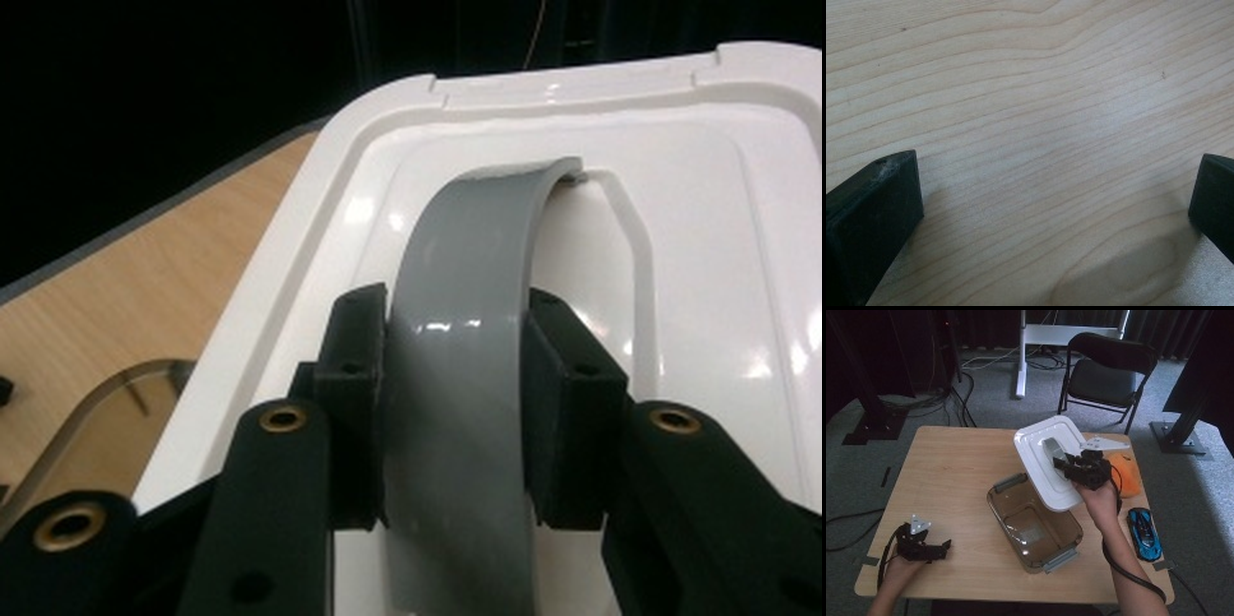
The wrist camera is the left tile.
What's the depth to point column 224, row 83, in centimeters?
105 centimeters or so.
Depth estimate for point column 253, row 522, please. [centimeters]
Looks like 5 centimeters.
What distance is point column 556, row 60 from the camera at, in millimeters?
1437 millimeters.
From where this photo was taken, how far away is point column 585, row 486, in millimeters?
That's 76 millimeters.
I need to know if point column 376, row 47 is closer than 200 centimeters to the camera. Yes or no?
Yes.
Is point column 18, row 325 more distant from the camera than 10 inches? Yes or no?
Yes.
